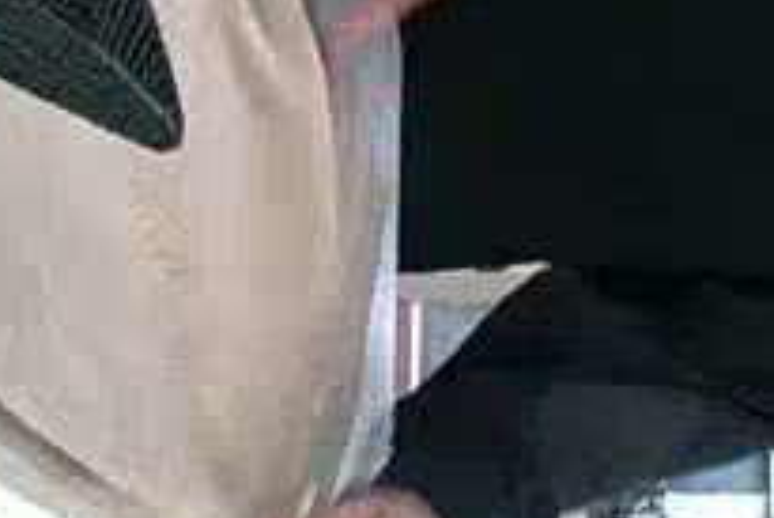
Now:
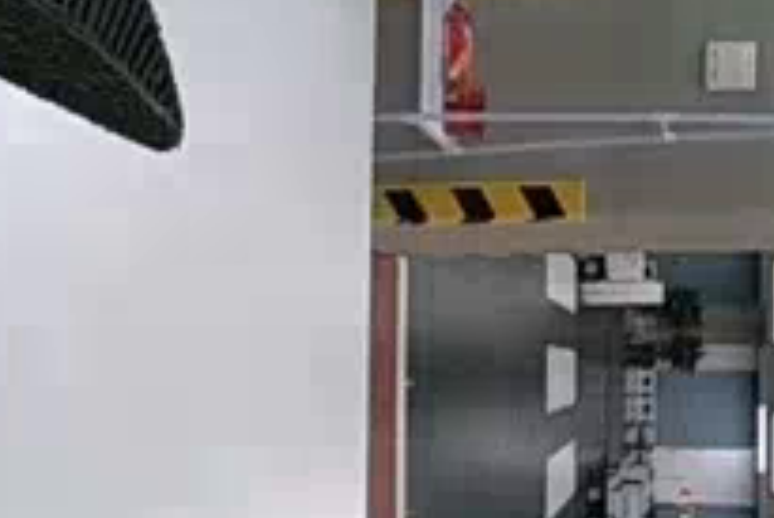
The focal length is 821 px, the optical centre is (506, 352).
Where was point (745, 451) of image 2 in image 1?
[758, 497]
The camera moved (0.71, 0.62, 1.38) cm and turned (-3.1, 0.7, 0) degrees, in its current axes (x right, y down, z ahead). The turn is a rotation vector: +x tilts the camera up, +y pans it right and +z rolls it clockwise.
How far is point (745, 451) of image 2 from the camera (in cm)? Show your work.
Same point in image 1: (758, 497)
Lens distortion: small
Without the rotation = (758, 497) rotated by (3.1, -0.7, 0) degrees = (745, 451)
Disparity in x = 745 - 745 = 0 px, too small to triangulate
Depth by eye ≈ 1366.0 cm
